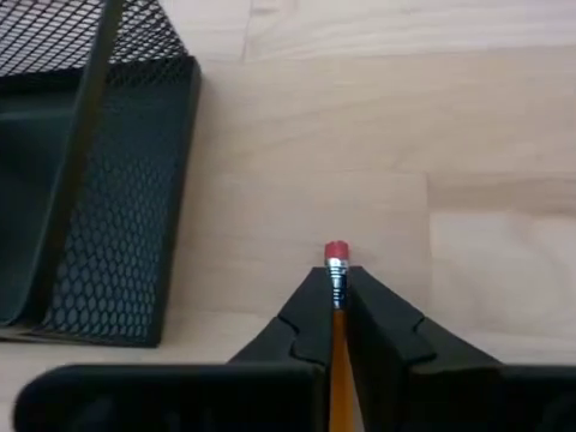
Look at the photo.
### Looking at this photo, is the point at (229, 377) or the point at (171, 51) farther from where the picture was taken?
The point at (171, 51).

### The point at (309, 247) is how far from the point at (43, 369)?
3.5 inches.

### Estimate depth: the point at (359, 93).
5.2 inches.

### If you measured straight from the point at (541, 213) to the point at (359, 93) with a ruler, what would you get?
2.6 inches.

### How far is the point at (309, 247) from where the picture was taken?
4.6 inches.

